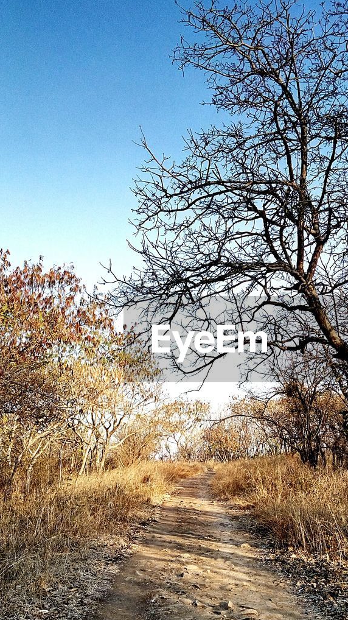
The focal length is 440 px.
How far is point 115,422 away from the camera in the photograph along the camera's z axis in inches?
586

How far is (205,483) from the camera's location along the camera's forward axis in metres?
19.9

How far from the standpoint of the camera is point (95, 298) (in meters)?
4.43

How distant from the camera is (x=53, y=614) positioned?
4.13m

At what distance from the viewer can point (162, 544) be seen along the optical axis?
707 centimetres

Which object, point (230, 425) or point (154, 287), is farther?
point (230, 425)

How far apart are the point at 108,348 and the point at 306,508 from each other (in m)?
8.28

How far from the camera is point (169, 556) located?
637cm

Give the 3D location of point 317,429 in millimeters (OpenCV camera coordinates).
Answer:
(3552, 2956, 10640)

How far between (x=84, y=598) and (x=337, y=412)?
7258mm

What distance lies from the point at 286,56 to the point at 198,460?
36.7m

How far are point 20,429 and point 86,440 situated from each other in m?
3.76

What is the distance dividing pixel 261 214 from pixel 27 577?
4.60m

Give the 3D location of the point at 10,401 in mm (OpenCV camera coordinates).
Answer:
(-2466, 1394, 6672)

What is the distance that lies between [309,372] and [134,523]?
5.15 meters

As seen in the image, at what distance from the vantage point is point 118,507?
8.87m

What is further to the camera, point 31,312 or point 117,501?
point 31,312

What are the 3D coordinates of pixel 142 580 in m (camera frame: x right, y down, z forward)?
(-0.39, 3.39, 5.33)

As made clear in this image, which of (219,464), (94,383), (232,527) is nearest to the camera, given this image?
(232,527)

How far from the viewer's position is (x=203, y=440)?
38.4 m

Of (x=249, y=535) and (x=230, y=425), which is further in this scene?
(x=230, y=425)

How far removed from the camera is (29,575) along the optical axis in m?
4.69

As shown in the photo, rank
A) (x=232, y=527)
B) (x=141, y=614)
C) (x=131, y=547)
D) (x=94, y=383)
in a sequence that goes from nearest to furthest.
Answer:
(x=141, y=614) < (x=131, y=547) < (x=232, y=527) < (x=94, y=383)
